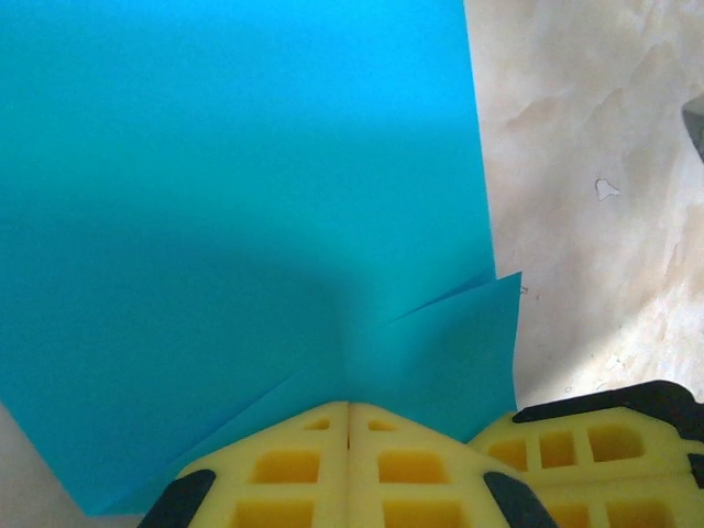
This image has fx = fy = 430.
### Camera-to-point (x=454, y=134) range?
9.7 centimetres

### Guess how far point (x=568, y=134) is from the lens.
12.2 centimetres

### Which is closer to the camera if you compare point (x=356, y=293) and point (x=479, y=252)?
point (x=356, y=293)

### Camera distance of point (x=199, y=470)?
6.4 centimetres

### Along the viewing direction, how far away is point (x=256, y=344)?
7.8 centimetres

